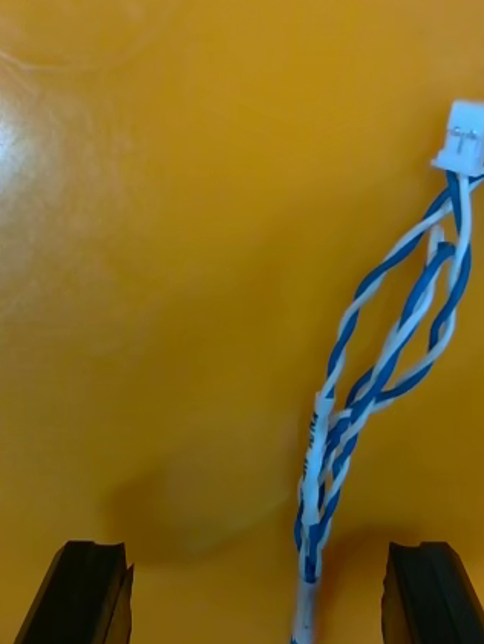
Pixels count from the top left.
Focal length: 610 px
**0.05 metres — is pixel <81, 141> closer than that to the camera?
1. No
2. Yes**
1

**Which one is more distant from the lens: pixel <360, 418> or pixel <242, 20>?
1. pixel <242, 20>
2. pixel <360, 418>**
2

**What's the distance to pixel <431, 98> from the camera position?
1. 0.07 metres
2. 0.04 metres
3. 0.02 metres
4. 0.15 metres**
1

